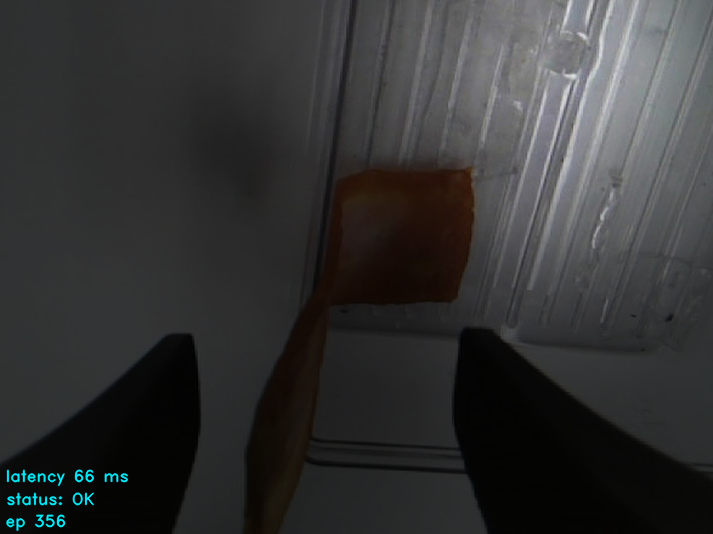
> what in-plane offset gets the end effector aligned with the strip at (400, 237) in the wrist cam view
0.9 inches right and 0.2 inches up.
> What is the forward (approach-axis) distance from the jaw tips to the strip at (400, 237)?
Approximately 2.4 inches.
